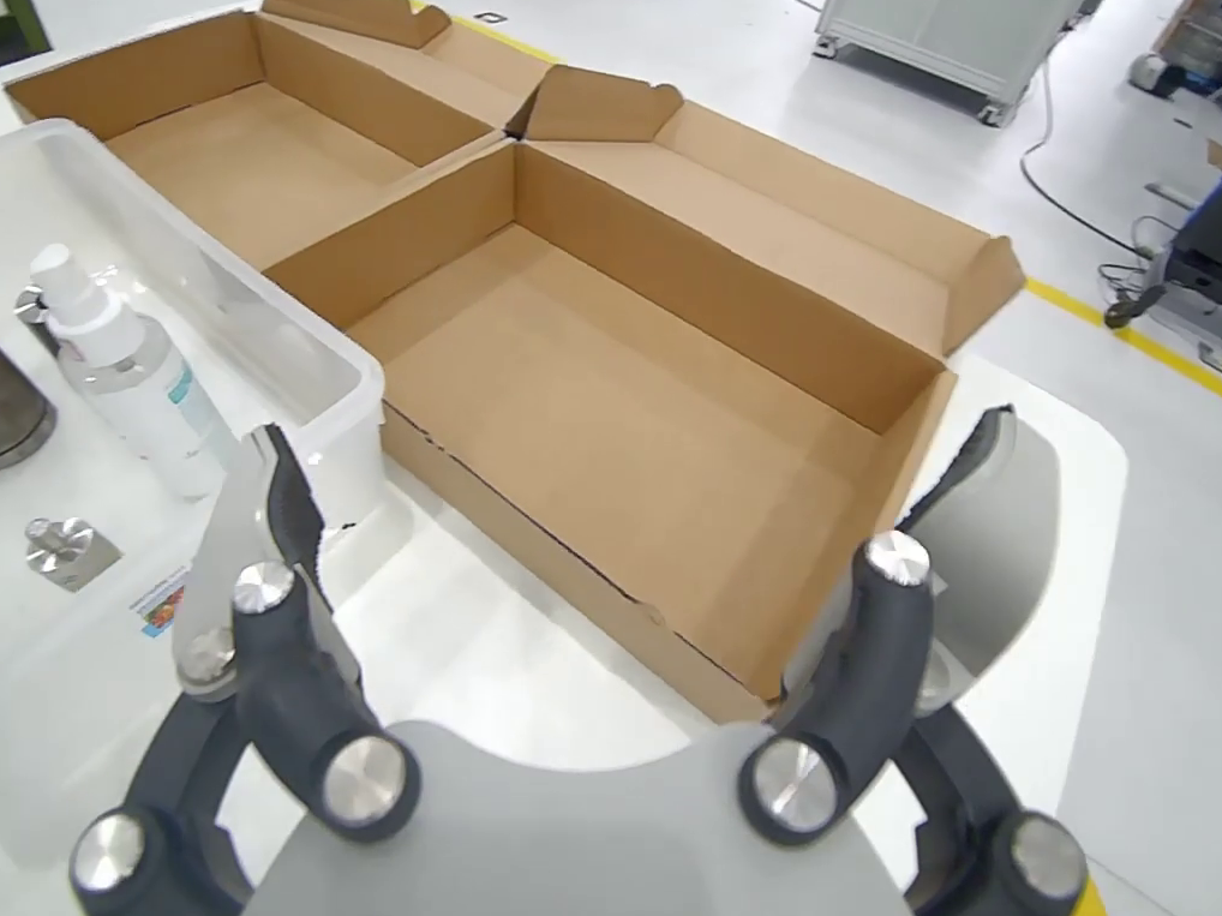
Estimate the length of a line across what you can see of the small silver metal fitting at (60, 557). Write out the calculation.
Physical size ≈ 2.8 cm
Opposite edges: (43, 578), (89, 524)
Size in the image = √((89 - 43)² + (578 - 524)²) = 71 px
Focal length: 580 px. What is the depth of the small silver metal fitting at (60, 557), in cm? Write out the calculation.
Depth = focal length × physical size / size in the image = 580 × 2.8 / 71 = 22.9 cm
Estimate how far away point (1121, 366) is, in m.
1.40
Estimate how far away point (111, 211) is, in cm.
33.6
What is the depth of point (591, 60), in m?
2.19
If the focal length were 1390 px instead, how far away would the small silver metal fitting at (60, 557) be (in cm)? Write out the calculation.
Depth = focal length × physical size / size in the image = 1390 × 2.8 / 71 = 54.8 cm
